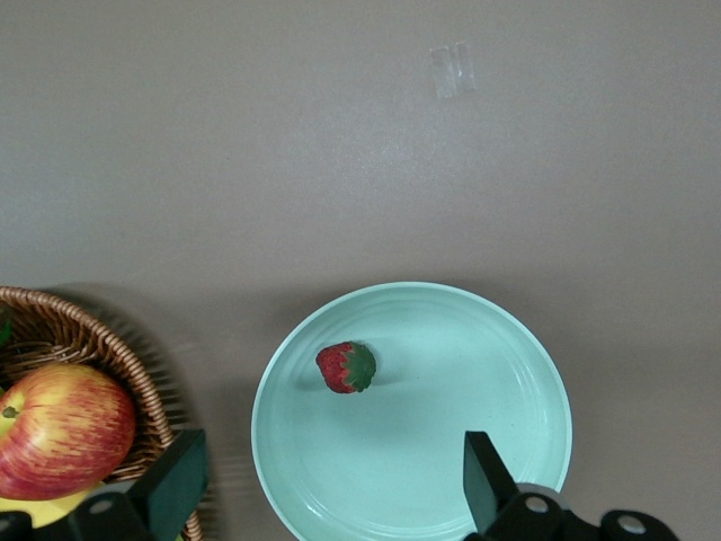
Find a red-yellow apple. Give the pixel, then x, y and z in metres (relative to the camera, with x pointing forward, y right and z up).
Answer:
(62, 428), at (0.228, -0.159, -0.081)

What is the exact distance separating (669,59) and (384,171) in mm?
181

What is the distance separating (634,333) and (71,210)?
0.376 m

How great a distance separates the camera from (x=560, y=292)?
278mm

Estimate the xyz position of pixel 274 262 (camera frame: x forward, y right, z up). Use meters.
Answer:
(0.284, -0.058, 0.009)

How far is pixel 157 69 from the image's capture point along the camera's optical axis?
273mm

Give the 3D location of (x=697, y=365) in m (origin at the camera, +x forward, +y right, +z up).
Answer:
(0.279, 0.215, -0.058)

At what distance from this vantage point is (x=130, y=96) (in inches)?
10.85

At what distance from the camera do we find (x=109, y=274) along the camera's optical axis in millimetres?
290

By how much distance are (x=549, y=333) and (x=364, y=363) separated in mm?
122

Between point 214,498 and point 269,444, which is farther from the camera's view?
point 214,498

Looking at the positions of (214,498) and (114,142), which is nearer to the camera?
(114,142)

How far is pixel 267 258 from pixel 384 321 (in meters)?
0.086

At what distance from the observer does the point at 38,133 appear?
281mm

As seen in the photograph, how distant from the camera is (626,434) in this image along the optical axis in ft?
0.941

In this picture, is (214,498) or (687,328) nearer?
(687,328)

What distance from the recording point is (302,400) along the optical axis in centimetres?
28.7

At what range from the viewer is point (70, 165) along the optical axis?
0.282m
